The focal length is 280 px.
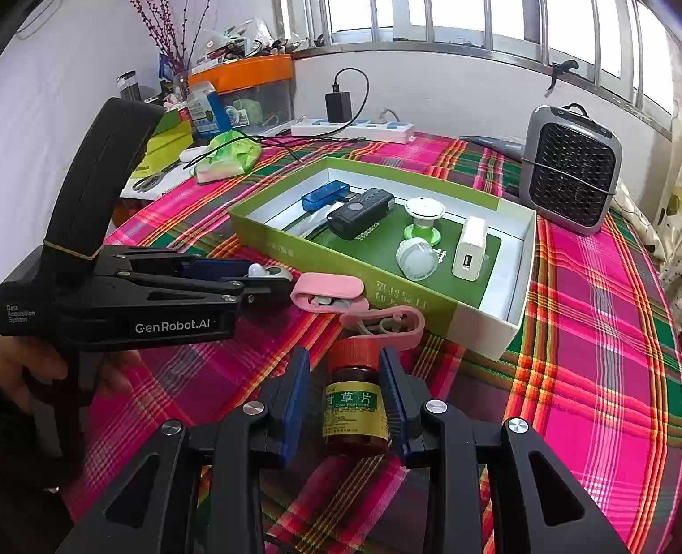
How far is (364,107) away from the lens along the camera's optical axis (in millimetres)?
636

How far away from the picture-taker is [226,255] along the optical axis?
0.241 m

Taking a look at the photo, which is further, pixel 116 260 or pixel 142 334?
pixel 116 260

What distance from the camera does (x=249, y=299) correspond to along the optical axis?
15.0cm

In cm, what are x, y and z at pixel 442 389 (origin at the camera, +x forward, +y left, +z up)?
(13.8, -5.7, -6.2)

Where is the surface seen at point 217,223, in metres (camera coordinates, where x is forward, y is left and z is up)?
(0.293, 0.143, 0.063)

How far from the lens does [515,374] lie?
13.5 cm

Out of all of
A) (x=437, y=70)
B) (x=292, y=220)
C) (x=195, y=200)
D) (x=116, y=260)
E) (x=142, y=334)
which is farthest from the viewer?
(x=437, y=70)

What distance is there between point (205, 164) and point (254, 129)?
0.345m

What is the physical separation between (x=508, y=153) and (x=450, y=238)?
328mm

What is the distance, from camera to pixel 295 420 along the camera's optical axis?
0.259 ft

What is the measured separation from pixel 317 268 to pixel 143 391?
6.20 inches

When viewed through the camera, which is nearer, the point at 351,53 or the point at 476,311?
the point at 476,311

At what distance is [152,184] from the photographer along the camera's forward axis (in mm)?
458

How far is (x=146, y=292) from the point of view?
9.4 centimetres

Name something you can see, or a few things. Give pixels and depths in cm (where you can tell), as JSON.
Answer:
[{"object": "brown medicine bottle", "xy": [354, 410], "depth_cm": 9.8}, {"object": "grey heater", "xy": [571, 186]}]

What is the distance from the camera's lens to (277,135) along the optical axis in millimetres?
584

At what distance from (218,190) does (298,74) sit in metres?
0.541
